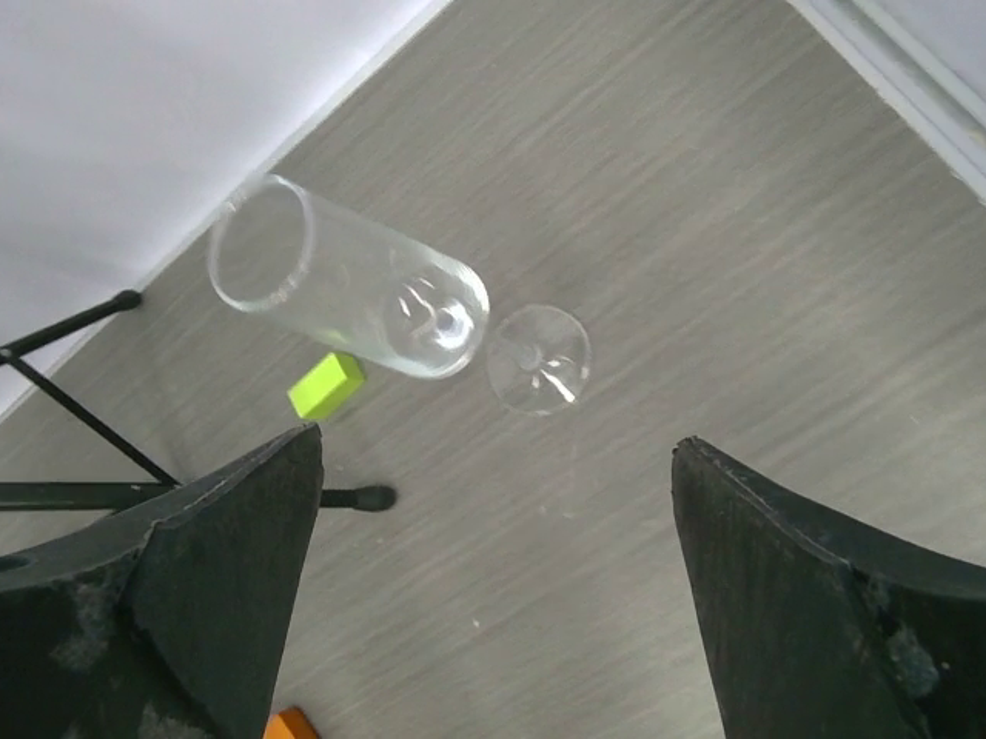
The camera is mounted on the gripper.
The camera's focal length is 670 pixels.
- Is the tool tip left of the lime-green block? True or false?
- false
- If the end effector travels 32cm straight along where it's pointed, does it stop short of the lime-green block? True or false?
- false
